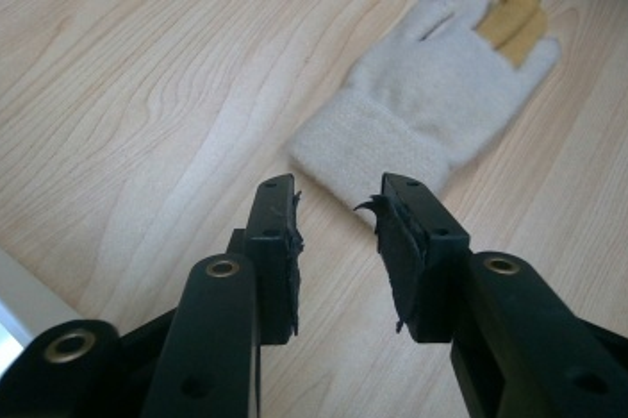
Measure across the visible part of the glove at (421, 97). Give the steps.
Real size ≈ 8.2 cm
Opposite edges: (372, 49), (476, 152)
Size in the image = √((476 - 372)² + (152 - 49)²) = 146 px
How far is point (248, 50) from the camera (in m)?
0.224
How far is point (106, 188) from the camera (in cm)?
18.5
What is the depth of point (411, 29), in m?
0.227
